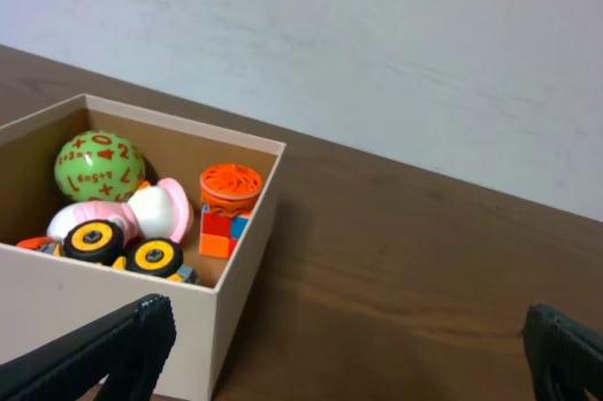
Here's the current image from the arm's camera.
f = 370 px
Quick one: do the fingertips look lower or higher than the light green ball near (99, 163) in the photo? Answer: In the photo, the fingertips appear lower than the light green ball near (99, 163).
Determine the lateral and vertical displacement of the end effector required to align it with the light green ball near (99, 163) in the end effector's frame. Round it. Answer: Move the gripper 8 inches left and 1 inch down.
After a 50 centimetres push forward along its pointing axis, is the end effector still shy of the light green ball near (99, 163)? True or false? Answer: false
